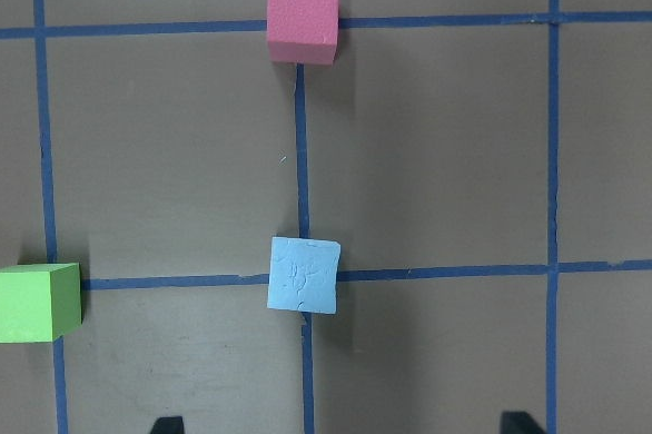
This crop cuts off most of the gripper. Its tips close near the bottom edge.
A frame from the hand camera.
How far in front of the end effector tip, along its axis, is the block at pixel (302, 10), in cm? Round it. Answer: approx. 31cm
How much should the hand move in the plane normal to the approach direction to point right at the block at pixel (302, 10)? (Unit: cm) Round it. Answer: 1cm to the left; 22cm up
